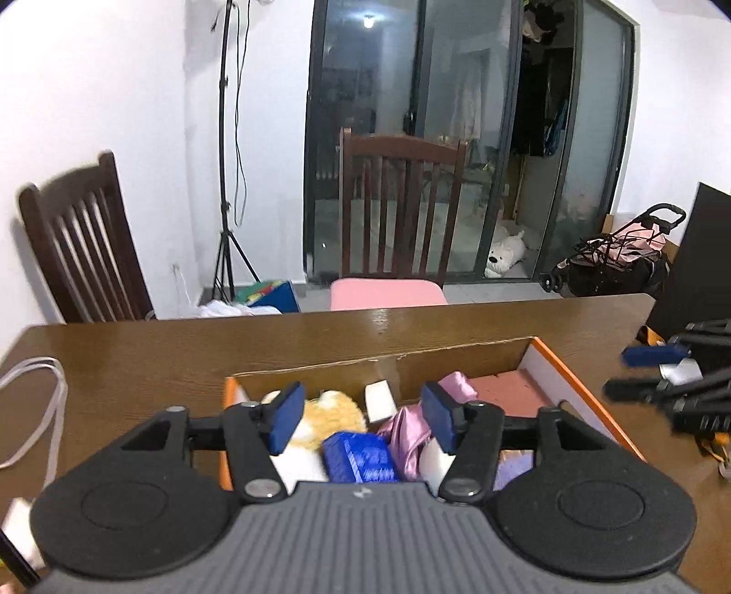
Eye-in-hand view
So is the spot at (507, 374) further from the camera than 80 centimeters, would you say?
no

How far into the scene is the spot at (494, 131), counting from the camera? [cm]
Close to 176.6 centimeters.

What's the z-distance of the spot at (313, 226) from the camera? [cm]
It's roughly 184.4 centimeters from the lens.

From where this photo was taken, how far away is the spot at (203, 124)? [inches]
The spot at (203, 124) sits about 52.4 inches away.

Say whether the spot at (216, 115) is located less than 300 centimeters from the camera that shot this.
yes

